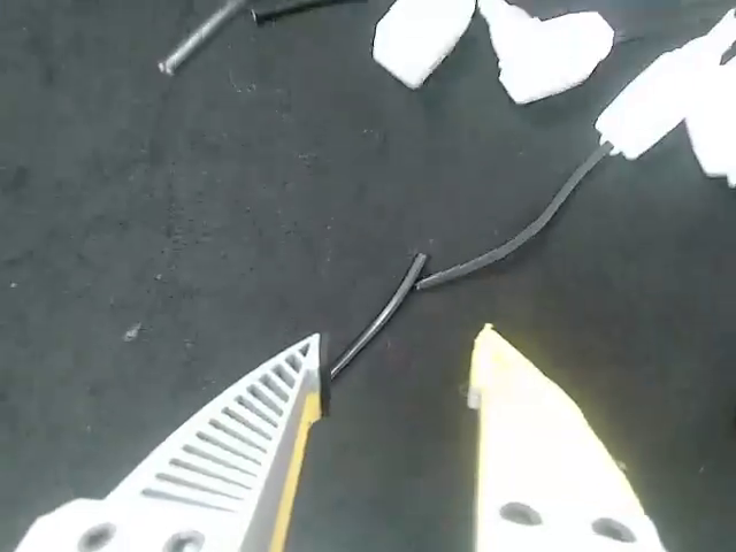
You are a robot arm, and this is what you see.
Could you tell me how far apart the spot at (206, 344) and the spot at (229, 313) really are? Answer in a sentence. Between the spot at (206, 344) and the spot at (229, 313), the distance is 1.6 centimeters.
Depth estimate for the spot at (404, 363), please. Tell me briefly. The spot at (404, 363) sits 22.8 centimeters from the camera.
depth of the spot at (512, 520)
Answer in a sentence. From the viewpoint of this photo, the spot at (512, 520) is 7.8 centimeters away.
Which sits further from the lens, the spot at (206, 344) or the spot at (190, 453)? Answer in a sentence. For the spot at (190, 453) versus the spot at (206, 344), the deeper object is the spot at (206, 344).
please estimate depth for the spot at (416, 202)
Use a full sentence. The camera's distance to the spot at (416, 202) comes out to 25.1 centimeters.
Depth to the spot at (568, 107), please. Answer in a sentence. In this image, the depth of the spot at (568, 107) is roughly 27.8 centimeters.
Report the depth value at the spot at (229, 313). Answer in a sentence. The spot at (229, 313) appears at a camera distance of 22.4 centimeters.
